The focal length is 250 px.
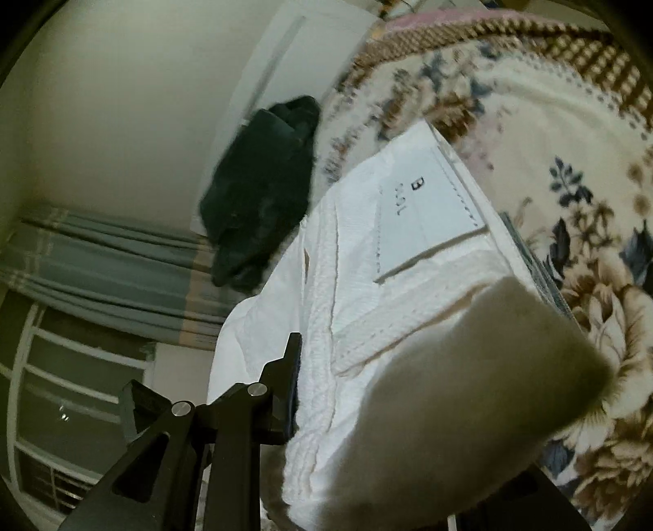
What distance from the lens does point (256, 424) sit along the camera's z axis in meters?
0.068

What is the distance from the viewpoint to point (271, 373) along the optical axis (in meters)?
0.090

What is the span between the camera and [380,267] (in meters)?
0.116

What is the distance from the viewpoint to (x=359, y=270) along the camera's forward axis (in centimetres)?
12.4

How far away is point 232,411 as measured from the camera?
2.68 inches

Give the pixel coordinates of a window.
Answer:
[68, 391]

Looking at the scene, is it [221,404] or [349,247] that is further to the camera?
[349,247]

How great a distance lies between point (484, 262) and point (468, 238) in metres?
0.015

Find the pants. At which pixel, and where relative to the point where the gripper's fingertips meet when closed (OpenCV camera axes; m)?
[367, 285], offset (0.019, -0.032, -0.013)

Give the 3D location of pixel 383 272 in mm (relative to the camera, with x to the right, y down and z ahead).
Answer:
(27, -2, 113)

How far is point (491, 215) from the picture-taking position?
0.094m

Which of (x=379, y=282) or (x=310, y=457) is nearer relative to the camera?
(x=310, y=457)

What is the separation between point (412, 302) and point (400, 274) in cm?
1.9

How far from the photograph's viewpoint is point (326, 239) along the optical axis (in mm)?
151

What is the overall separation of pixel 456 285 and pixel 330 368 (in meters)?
0.059

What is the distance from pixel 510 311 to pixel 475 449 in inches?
1.92

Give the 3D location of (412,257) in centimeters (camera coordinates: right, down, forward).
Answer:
(3.9, -0.8, 10.6)

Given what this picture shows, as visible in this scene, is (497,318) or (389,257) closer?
(497,318)

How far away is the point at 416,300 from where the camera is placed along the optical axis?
0.093 metres
